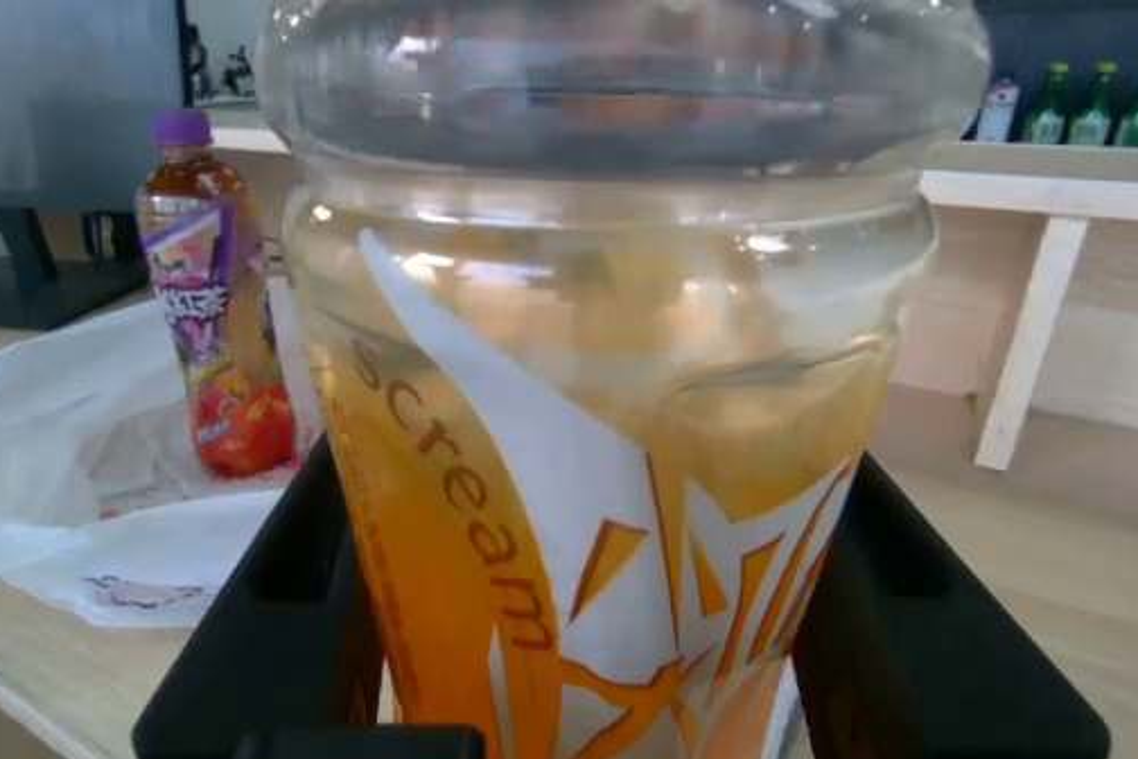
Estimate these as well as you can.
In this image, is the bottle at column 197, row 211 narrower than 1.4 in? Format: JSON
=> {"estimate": false}
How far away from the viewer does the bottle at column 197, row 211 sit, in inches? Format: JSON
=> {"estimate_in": 15.5}
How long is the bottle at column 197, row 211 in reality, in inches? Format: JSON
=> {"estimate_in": 8.3}
